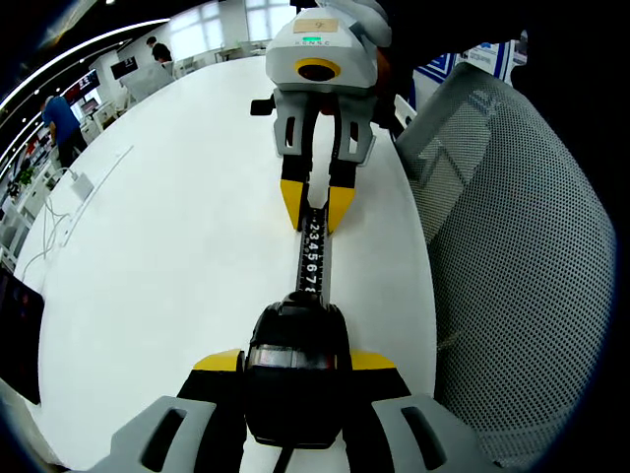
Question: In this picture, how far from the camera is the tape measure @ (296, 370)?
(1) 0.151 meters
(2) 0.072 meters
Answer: 2

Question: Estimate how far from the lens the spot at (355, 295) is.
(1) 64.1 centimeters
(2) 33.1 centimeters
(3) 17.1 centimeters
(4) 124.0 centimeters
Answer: 3

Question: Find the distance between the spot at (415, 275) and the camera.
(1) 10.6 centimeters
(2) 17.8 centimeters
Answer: 2

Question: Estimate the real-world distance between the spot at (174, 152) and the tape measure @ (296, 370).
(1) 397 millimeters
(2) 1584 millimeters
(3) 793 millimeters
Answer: 1

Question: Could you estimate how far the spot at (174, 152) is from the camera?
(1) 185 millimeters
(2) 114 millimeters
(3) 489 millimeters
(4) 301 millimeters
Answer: 4

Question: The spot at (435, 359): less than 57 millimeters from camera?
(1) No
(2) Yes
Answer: 1

